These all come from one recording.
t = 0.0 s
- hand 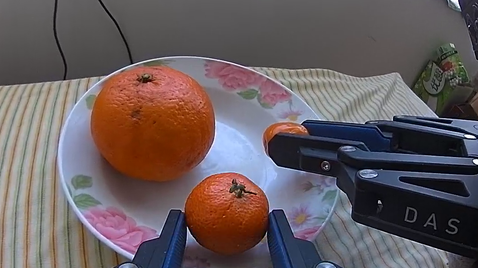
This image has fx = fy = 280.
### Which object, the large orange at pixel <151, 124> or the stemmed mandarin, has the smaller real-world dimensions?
the stemmed mandarin

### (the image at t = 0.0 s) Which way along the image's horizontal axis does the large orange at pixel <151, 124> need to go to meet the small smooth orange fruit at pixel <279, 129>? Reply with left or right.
right

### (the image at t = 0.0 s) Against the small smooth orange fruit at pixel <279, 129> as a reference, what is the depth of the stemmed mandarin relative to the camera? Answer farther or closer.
closer

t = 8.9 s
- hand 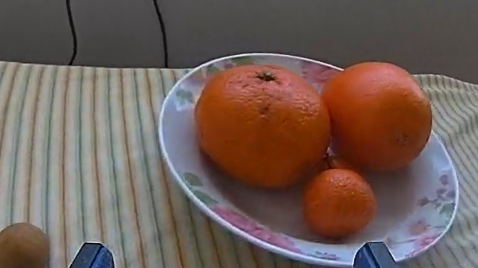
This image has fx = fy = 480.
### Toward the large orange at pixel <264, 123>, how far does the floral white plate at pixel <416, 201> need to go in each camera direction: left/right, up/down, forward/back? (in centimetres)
9.2 centimeters left, 4.5 centimeters up, 3.1 centimeters back

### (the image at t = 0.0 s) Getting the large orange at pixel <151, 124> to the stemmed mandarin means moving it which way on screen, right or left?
right

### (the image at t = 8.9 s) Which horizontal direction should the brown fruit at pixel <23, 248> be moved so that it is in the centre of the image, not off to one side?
right

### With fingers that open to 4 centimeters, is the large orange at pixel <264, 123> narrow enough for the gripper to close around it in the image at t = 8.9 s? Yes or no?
no

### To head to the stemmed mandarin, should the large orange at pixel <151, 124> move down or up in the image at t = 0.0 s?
down

